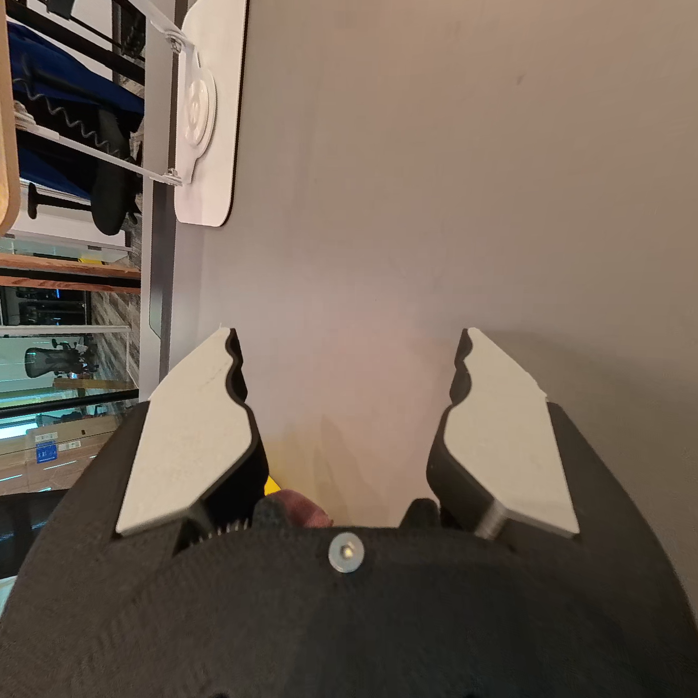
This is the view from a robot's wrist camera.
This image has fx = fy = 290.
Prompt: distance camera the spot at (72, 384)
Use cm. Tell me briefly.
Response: The camera sees the spot at (72, 384) at a depth of 336.8 cm.

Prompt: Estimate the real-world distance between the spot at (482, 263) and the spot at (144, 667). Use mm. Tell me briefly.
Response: The real-world distance between the spot at (482, 263) and the spot at (144, 667) is approximately 160 mm.

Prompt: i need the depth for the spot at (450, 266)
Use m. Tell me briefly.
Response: The spot at (450, 266) sits 0.151 m from the camera.

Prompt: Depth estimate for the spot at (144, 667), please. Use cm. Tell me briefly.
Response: The distance from the camera to the spot at (144, 667) is 3.8 cm.

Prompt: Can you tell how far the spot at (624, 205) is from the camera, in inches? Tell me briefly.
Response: The distance from the camera to the spot at (624, 205) is 4.2 in.

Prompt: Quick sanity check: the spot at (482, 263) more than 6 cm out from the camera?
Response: yep

